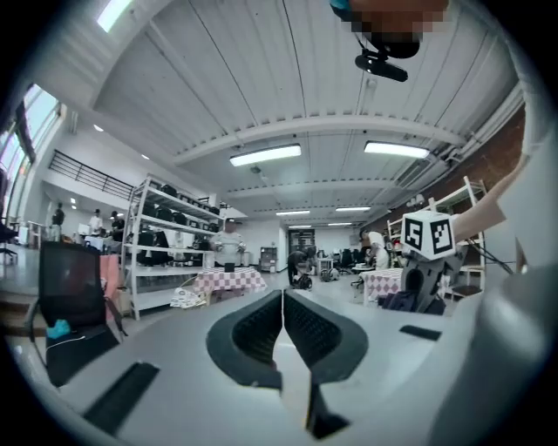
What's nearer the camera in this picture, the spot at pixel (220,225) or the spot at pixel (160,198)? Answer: Closer: the spot at pixel (160,198)
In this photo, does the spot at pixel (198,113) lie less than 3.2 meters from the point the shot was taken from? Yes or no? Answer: yes
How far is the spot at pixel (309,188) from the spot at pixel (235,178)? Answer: My estimate is 2.0 meters.
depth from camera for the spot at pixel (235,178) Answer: That's 3.2 meters.
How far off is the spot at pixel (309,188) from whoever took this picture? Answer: 3.5 meters, roughly.
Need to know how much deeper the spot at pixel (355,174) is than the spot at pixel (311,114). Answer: About 1.4 meters further away.
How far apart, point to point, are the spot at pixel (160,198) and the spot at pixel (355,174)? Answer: Estimated: 4.1 meters.
